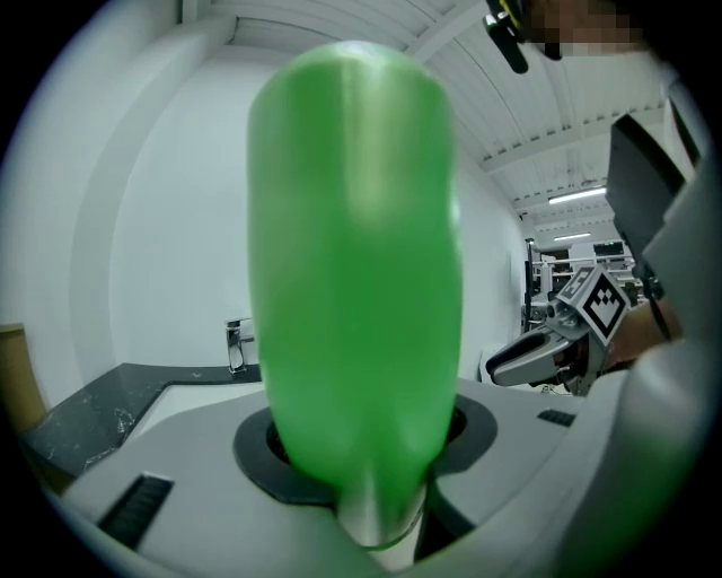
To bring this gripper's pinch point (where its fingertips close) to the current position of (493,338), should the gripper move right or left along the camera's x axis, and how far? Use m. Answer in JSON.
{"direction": "right", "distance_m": 1.549}

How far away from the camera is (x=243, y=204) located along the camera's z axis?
49.8 centimetres

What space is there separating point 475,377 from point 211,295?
2.14 m

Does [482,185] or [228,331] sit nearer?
[228,331]

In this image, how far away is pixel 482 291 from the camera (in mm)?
1442

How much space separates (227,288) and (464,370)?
1.73m

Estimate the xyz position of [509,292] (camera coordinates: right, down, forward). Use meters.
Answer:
(2.178, 0.080, 2.052)

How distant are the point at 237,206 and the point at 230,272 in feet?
0.78

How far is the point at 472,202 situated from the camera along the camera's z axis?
1.40 metres

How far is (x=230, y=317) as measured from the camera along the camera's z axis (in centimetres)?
48.7

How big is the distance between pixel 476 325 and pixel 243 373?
67.45 inches

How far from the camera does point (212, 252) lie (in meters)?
0.45

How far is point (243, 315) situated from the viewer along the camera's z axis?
20.06 inches

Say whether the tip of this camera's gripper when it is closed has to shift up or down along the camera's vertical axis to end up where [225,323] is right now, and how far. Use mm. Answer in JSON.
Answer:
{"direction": "down", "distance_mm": 55}

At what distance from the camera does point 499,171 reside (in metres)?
1.65

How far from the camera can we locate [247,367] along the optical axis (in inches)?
19.18

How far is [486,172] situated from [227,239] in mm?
2891

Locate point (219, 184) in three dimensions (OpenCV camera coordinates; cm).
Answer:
(-50.9, -36.9, 44.6)

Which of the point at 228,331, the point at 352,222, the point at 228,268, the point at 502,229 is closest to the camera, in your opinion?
the point at 352,222

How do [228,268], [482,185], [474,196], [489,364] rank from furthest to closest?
[482,185] → [474,196] → [228,268] → [489,364]

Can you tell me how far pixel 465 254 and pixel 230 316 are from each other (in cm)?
154.5

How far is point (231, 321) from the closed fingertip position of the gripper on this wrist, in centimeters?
52.8

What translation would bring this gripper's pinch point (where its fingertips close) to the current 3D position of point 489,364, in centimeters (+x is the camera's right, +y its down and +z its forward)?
(17.6, 5.8, 9.1)

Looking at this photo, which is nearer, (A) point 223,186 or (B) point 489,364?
(B) point 489,364

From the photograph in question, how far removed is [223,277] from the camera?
47.6cm

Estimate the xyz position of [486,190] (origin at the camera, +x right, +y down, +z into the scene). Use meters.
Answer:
(1.604, -1.253, 1.719)

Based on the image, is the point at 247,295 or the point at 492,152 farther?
the point at 492,152
